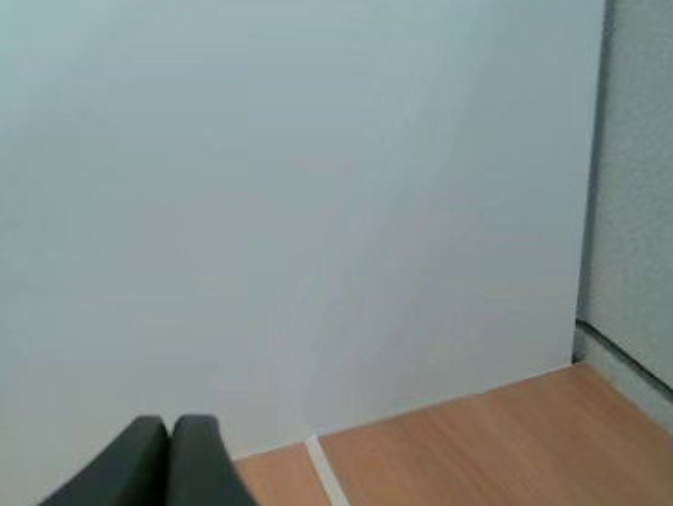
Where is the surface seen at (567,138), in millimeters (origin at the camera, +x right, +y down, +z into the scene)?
(174, -87, 564)

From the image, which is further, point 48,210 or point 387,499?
point 387,499

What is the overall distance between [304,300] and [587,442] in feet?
0.856

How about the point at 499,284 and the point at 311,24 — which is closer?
the point at 311,24

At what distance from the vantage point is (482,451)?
599 mm

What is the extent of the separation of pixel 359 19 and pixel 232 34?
84 mm

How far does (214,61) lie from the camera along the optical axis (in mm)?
445

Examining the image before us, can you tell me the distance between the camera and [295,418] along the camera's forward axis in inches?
23.82

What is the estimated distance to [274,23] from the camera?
44.7cm

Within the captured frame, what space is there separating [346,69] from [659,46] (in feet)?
0.702

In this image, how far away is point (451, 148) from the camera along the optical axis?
533mm

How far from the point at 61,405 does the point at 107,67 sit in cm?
26.2

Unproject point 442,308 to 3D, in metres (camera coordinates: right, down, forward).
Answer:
(0.086, 0.046, 0.603)

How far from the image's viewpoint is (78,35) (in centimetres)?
41.0

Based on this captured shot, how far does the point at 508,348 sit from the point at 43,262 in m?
0.402

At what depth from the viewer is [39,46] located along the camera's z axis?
40.5 cm

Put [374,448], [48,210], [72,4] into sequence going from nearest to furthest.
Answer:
[72,4] < [48,210] < [374,448]

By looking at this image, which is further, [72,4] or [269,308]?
[269,308]

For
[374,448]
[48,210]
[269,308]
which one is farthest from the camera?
[374,448]

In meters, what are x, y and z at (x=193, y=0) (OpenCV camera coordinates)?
(-0.086, -0.153, 0.424)

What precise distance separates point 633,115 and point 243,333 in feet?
1.090

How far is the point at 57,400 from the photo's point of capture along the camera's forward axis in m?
0.522

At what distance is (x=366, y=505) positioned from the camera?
55.5 cm
